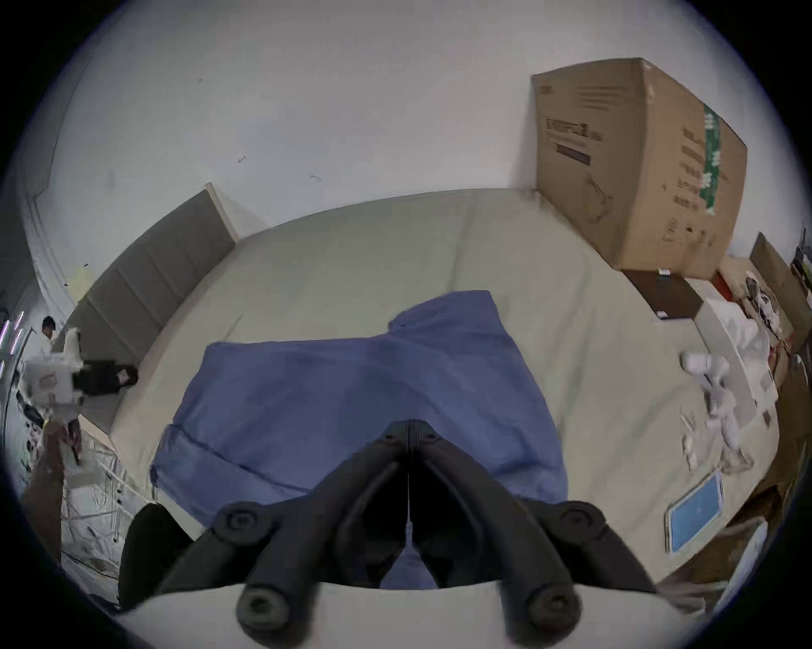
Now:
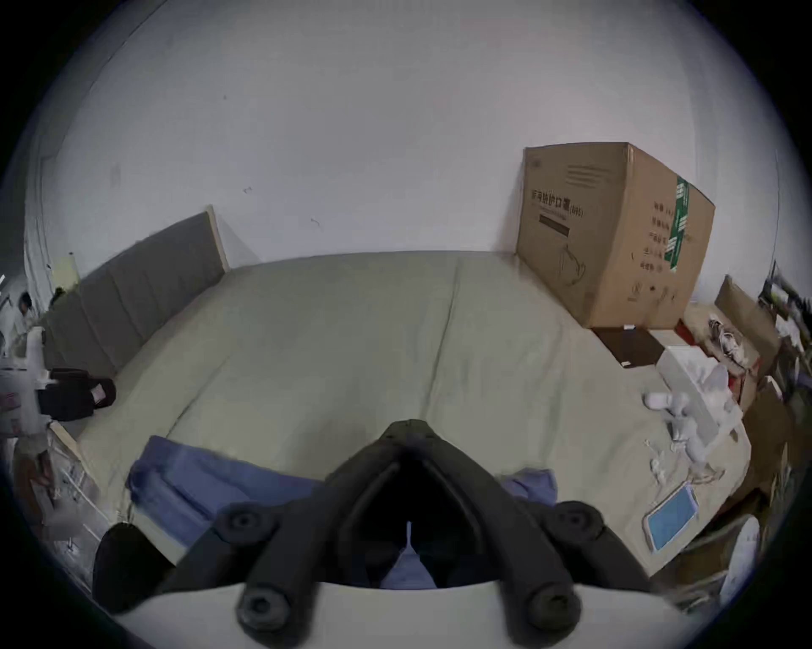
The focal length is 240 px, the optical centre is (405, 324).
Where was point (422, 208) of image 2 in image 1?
[425, 147]
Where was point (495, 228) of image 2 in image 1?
[509, 162]
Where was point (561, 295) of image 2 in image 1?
[587, 233]
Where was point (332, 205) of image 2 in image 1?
[329, 158]
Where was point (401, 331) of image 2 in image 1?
[406, 279]
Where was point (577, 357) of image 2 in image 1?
[606, 304]
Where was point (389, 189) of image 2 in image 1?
[386, 132]
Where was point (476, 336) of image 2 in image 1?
[489, 279]
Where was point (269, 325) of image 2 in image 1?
[274, 290]
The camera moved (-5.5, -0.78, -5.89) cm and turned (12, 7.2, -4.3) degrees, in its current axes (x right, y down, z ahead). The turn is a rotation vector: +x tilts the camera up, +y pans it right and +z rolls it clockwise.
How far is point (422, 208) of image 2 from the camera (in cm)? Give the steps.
Same point in image 1: (425, 147)
Lens distortion: too large to triangulate
Estimated depth ≈ 96.8 cm
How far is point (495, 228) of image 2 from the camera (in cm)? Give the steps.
Same point in image 1: (509, 162)
Lens distortion: too large to triangulate
Estimated depth ≈ 99.2 cm
